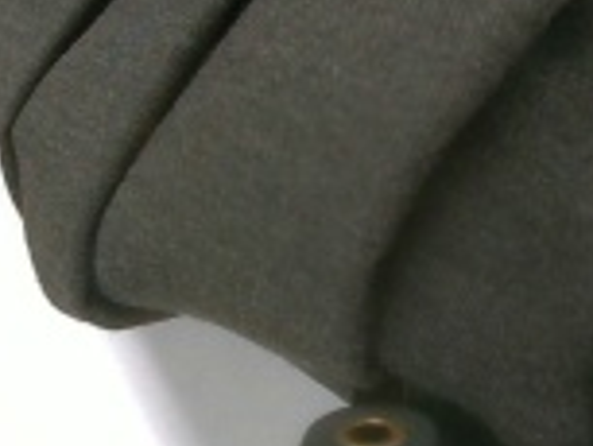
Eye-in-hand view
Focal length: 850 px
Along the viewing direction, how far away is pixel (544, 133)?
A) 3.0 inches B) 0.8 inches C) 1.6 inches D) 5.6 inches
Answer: A
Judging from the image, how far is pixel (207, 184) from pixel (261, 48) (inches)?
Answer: 0.6 inches
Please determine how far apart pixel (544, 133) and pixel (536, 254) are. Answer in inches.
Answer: 0.4 inches
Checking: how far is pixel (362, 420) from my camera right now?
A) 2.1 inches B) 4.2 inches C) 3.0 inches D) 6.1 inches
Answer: C
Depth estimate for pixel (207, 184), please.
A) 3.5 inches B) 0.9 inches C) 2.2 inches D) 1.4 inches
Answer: A
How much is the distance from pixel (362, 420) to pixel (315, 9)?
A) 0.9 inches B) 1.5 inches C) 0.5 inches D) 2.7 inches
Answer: B
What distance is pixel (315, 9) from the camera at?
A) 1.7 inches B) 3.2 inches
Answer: B
